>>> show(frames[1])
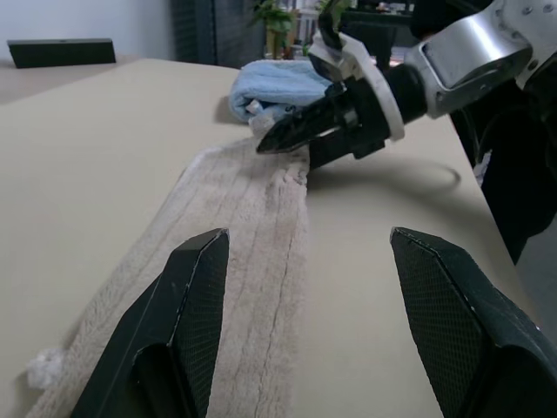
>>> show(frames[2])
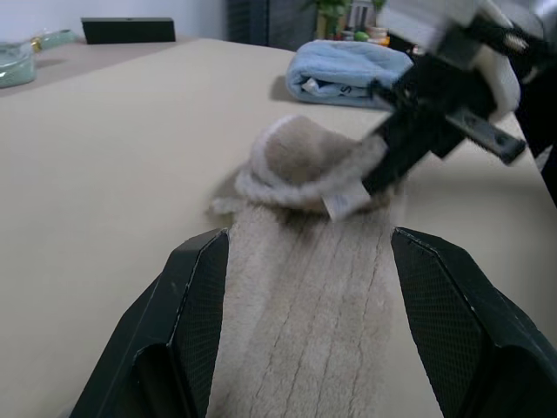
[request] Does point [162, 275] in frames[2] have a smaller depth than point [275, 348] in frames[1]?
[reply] Yep.
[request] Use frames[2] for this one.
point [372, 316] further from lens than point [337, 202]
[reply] Nope.
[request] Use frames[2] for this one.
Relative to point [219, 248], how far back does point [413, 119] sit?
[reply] 10 cm.
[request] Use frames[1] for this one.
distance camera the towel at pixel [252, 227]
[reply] 23 cm.
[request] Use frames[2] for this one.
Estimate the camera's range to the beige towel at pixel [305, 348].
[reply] 15 cm.
